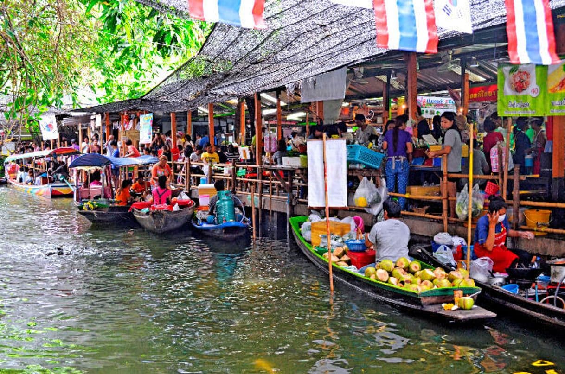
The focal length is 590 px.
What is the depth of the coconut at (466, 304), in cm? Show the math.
Endpoints: (457, 303), (474, 303)
Real size ≈ 21.2 cm
Apparent size = 474 - 457 = 17 px
Depth = focal length · real size / apparent size = 590 · 21.2 / 17 = 735.8 cm
